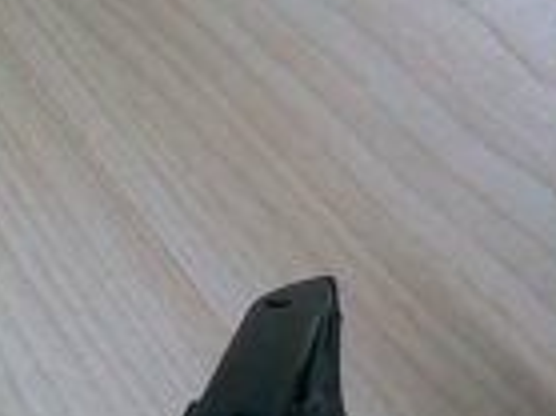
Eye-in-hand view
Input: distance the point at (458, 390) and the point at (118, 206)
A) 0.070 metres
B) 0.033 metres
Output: A) 0.070 metres
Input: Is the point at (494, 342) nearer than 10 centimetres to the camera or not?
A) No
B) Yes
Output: A) No
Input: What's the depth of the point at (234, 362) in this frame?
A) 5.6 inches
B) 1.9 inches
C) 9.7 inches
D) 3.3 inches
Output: D) 3.3 inches
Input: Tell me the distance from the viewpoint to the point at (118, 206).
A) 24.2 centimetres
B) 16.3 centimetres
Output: B) 16.3 centimetres
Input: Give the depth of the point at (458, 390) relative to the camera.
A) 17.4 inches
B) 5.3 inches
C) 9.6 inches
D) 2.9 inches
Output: B) 5.3 inches
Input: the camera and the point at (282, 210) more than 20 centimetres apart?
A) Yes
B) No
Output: B) No
